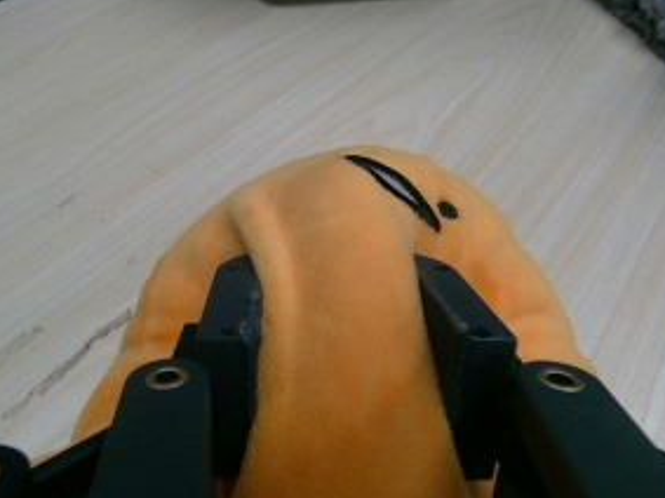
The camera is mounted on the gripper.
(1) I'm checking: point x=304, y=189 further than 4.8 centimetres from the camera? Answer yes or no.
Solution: yes
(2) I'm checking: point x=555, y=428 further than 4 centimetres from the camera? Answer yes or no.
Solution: yes
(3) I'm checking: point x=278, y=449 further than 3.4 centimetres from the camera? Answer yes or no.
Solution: yes
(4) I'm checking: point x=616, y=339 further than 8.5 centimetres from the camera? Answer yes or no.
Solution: yes
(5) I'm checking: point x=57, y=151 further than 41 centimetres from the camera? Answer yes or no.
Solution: no
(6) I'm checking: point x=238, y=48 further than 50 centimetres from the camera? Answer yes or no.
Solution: no
